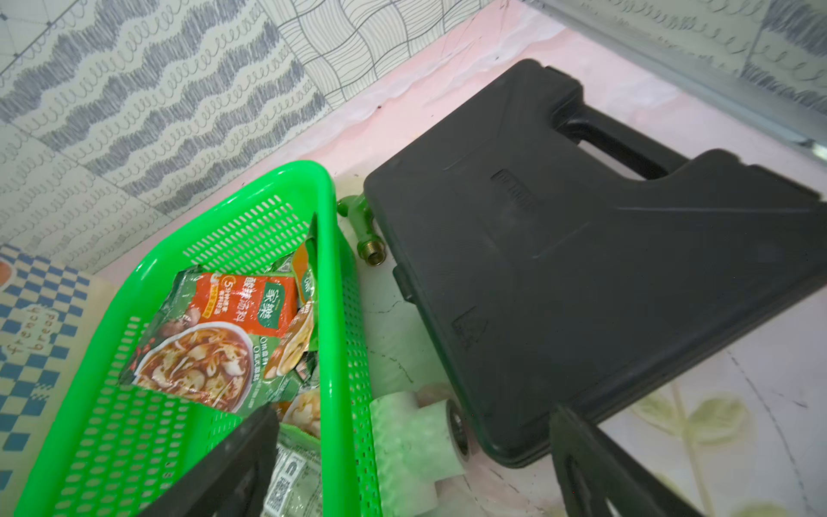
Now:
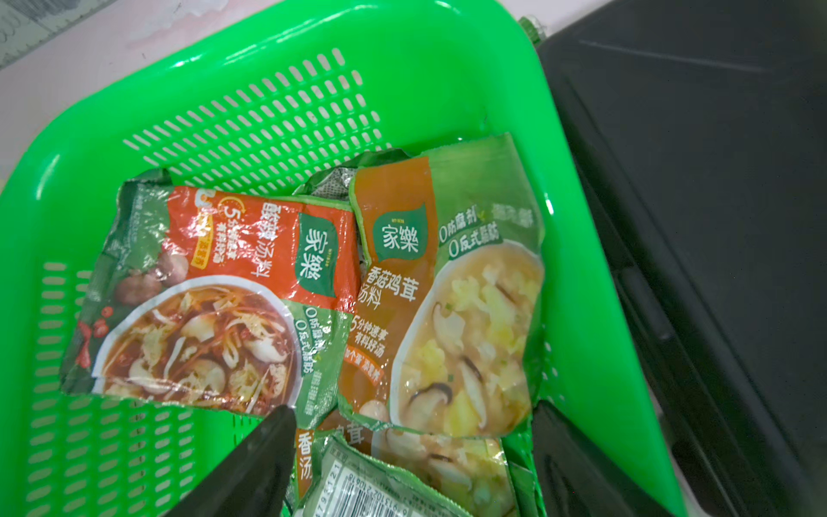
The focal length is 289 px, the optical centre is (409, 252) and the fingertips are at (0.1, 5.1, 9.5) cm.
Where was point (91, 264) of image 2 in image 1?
[151, 317]
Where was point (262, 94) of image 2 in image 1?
[245, 220]
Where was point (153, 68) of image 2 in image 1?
[200, 216]
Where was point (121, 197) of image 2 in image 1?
[175, 279]
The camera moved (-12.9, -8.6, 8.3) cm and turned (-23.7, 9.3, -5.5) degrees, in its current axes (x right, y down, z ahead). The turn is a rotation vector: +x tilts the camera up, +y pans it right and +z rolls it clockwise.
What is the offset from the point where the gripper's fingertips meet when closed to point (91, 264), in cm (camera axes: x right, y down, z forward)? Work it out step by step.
In image 1: (151, 317)
Lens distortion: small, but non-square pixels can throw off triangulation
Depth ≈ 16.1 cm
Right of the camera = (x − centre x) × depth / focal length = (91 − 409) × 16.1 / 289 = -17.7 cm
Down from the camera = (y − centre y) × depth / focal length = (264 − 252) × 16.1 / 289 = 0.7 cm
From the fingertips = (right, down, depth) − fingertips = (-17.7, 0.7, 16.1) − (0.1, 5.1, 9.5) = (-17.8, -4.4, 6.6) cm
Would the fingertips close on that exact spot? no
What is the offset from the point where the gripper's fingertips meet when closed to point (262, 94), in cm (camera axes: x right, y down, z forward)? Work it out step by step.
In image 1: (245, 220)
Lens distortion: small
With the camera's turn undone = (245, 220) rotated by (23.7, -9.3, 5.5) degrees = (150, 46)
Shift in x = 150 − 262 = -112 px
Pixels from centre = 150 − 409 = -259 px
Depth = (focal length × move right − pixels from centre × move ahead) / shift = (289 × (-12.9) − (-259) × 8.3) / (-112) = (-3728.1 − (-2149.7)) / (-112) = -1578.4 / (-112) = 14.1 cm
Right of the camera ≈ -7.2 cm
Down from the camera ≈ -7.2 cm
From the fingertips = (right, down, depth) − fingertips = (-7.2, -7.2, 14.1) − (0.1, 5.1, 9.5) = (-7.3, -12.3, 4.6) cm
Would the fingertips close on that exact spot? no
